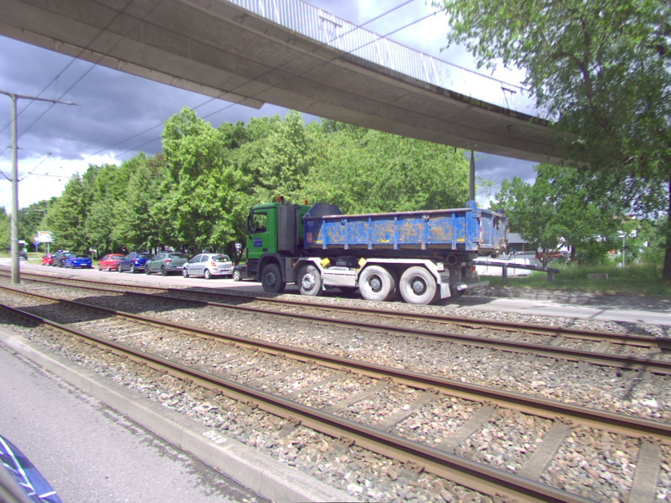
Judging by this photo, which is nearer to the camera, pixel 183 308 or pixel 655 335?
pixel 655 335

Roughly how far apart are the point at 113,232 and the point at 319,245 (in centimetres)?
4089

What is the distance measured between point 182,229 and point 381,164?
53.8 ft

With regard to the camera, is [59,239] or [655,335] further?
[59,239]

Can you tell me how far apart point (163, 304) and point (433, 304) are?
7.50m

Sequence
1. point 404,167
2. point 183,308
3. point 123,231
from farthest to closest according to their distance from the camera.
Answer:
point 123,231 → point 404,167 → point 183,308

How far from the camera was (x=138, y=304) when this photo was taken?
11590 millimetres

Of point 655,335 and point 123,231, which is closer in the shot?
point 655,335

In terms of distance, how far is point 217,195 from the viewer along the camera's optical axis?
3199 cm

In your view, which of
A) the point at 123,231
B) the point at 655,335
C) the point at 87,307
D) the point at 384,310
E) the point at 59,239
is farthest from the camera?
the point at 59,239

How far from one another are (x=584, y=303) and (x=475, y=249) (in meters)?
4.14

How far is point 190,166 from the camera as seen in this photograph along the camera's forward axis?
30.5 meters

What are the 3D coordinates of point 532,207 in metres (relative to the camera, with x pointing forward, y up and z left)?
(46.20, 4.81, -22.00)

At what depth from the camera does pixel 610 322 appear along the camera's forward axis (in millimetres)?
7143

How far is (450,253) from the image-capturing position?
441 inches

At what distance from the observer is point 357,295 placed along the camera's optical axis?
13.4 meters

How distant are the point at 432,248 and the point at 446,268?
101 centimetres

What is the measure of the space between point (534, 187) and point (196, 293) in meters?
41.2

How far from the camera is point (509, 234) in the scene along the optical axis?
34.2 ft

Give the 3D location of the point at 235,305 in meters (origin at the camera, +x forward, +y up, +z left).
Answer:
(10.85, -1.36, 2.56)

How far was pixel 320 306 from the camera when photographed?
35.7ft

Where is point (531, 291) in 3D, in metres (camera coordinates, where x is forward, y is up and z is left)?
(14.03, -1.31, -6.67)

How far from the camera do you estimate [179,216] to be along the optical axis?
102 ft
